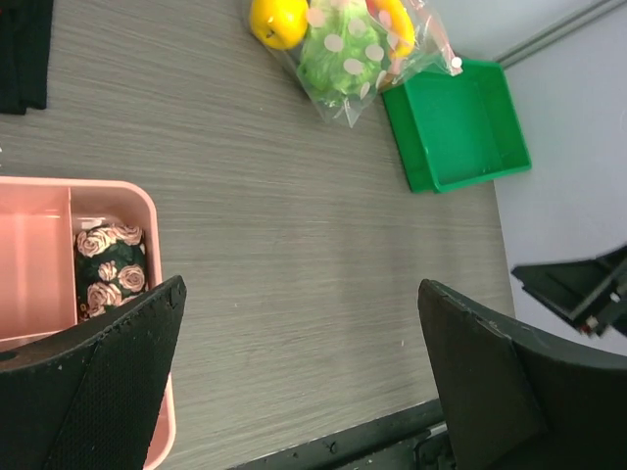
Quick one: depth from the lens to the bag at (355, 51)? 50.7 cm
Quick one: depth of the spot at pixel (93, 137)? 39.5 cm
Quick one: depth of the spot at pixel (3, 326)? 32.1 cm
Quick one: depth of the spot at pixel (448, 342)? 11.9 cm
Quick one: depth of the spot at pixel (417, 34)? 60.3 cm
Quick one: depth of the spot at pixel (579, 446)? 6.6 cm
